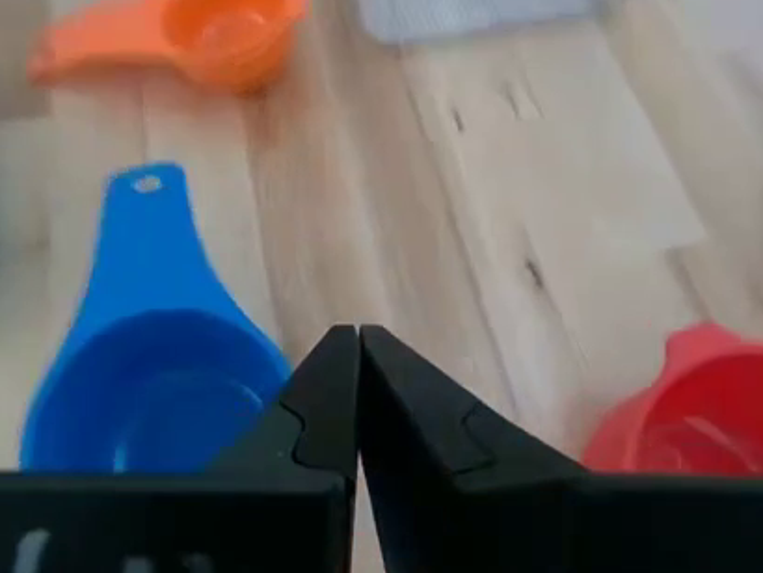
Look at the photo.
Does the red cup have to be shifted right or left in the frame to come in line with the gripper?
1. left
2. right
1.
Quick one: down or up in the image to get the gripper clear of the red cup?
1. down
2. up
2.
